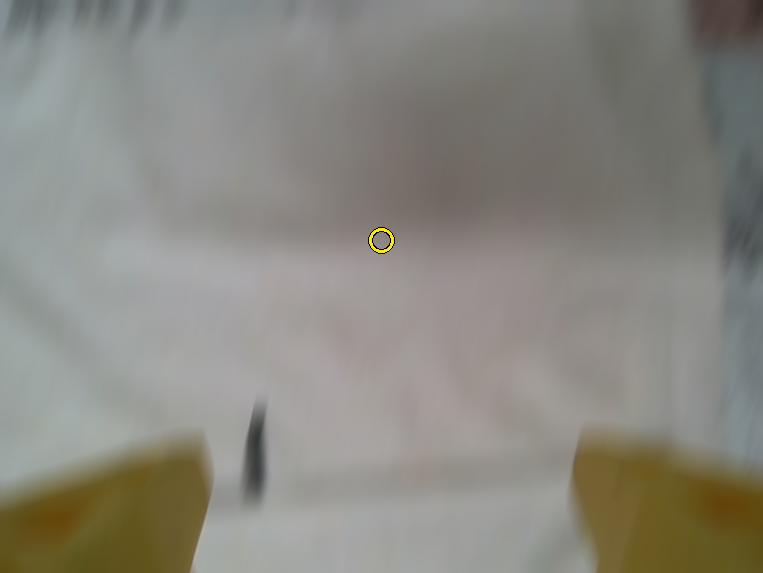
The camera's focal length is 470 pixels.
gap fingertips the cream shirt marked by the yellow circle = 14.6 cm.
